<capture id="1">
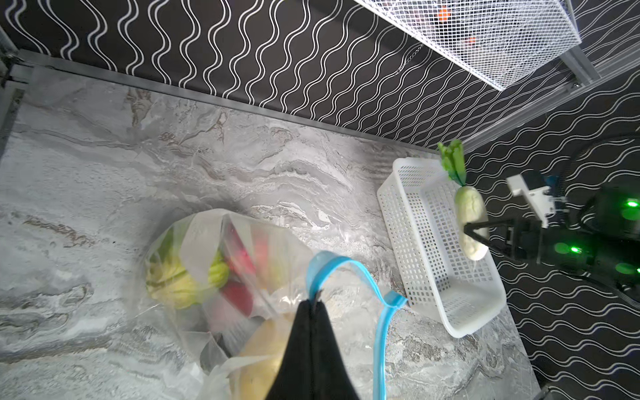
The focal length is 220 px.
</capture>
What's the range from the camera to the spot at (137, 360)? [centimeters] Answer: 27.3cm.
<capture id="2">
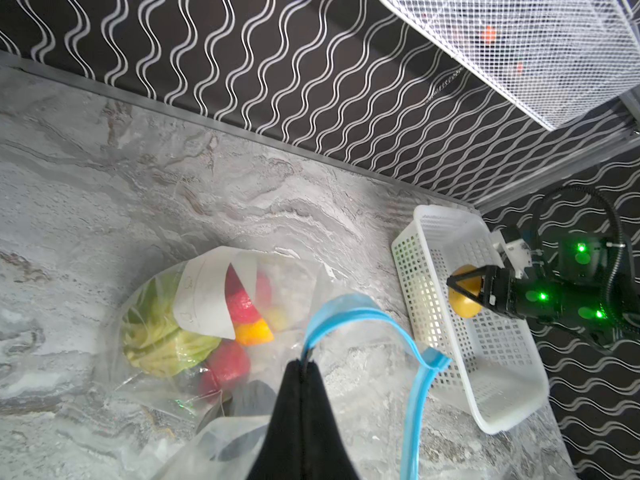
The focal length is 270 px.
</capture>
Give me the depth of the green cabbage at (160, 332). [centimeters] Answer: 24.8cm.
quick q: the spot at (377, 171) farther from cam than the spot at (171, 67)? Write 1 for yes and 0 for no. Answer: 1
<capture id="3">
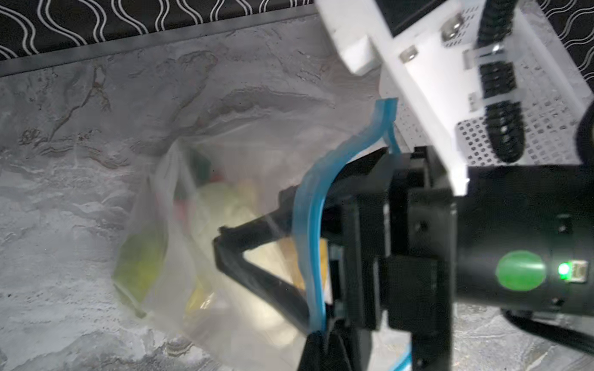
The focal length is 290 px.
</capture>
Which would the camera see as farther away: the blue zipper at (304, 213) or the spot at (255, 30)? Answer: The spot at (255, 30).
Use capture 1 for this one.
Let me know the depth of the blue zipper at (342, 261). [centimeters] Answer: 11.3cm.
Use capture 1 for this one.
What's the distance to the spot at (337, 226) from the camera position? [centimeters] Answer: 49.4cm.
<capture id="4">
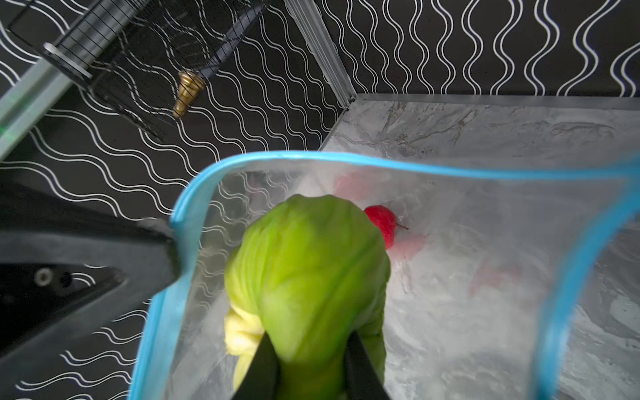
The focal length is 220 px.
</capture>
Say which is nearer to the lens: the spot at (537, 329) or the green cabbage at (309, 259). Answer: The green cabbage at (309, 259).
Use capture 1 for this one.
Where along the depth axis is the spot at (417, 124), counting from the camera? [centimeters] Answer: 72.1cm.
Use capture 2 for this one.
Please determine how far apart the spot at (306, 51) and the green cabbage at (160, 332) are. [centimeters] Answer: 40.6cm.
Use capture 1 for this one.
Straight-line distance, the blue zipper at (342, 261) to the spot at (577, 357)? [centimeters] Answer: 94.6cm.
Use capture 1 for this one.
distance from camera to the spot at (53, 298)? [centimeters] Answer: 25.8cm.
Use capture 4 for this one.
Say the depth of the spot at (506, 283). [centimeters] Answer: 25.0cm.
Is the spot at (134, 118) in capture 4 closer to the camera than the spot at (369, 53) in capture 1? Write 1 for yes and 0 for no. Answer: 1
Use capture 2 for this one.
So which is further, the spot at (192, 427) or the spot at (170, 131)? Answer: The spot at (170, 131).
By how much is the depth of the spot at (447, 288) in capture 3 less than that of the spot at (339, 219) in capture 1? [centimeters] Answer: 41.8cm.
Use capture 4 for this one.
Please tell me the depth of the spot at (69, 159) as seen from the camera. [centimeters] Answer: 32.2cm.
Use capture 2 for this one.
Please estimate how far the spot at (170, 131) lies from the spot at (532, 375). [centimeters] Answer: 78.2cm.
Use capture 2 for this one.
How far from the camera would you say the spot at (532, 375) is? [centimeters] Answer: 56.5cm.
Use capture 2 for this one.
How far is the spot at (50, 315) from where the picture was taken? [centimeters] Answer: 26.4cm.
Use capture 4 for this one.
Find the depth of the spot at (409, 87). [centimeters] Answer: 48.7cm.
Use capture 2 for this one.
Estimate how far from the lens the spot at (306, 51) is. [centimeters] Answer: 39.9cm.
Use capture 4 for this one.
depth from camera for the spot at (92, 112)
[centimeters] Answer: 32.3cm.
